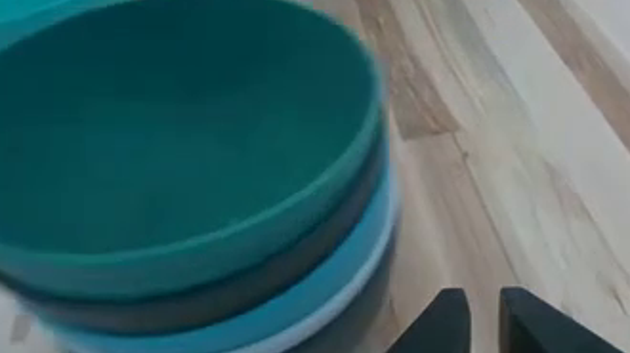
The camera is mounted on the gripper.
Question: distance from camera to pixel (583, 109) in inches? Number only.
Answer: 15.4

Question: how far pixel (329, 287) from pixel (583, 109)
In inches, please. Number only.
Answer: 10.5

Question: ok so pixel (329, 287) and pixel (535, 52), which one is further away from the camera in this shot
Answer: pixel (535, 52)

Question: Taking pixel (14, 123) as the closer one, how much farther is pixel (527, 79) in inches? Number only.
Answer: 7.2

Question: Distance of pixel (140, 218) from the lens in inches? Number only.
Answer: 10.7

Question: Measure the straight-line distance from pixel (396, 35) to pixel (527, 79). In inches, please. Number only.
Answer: 4.7

